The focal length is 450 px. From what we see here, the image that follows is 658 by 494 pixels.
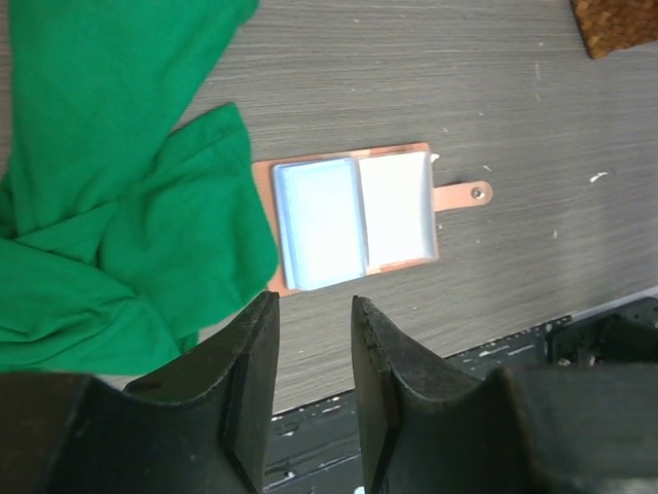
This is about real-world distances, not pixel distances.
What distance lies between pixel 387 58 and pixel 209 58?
0.157m

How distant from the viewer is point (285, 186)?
328 mm

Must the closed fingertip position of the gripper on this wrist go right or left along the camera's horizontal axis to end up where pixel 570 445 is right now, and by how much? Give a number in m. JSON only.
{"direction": "right", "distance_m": 0.022}

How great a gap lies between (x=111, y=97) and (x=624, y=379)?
26.9 centimetres

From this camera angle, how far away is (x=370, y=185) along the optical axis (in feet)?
1.186

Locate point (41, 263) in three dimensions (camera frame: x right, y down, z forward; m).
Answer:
(-0.154, 0.009, 0.233)

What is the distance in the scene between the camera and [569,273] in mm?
501

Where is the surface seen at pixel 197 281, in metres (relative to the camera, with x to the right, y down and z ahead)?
(-0.086, 0.023, 0.291)

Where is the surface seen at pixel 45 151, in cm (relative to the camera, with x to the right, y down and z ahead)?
(-14.9, -5.0, 22.8)

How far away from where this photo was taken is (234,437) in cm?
7.1

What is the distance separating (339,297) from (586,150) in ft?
1.087

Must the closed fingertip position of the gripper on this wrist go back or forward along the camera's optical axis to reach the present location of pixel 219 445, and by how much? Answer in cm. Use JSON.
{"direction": "back", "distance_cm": 8.8}

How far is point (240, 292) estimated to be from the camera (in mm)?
307

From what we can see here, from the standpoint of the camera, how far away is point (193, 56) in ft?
0.870

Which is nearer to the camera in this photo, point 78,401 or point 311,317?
point 78,401

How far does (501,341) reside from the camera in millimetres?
467

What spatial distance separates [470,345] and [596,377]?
1.443 feet

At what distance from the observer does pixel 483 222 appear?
0.435m

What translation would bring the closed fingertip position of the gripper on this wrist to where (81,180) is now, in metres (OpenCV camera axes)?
(-0.128, -0.055, 0.086)

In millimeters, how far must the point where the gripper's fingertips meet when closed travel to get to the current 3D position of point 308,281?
196

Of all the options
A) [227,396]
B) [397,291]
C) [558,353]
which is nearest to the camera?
[227,396]

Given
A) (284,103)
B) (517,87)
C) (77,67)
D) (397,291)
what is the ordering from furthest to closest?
(517,87) → (397,291) → (284,103) → (77,67)

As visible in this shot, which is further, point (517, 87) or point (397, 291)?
point (517, 87)

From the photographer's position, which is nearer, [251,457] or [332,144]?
[251,457]

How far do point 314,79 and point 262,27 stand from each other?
2.04 inches

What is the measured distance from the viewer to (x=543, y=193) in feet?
1.535

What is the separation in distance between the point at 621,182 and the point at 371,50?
36.0 cm
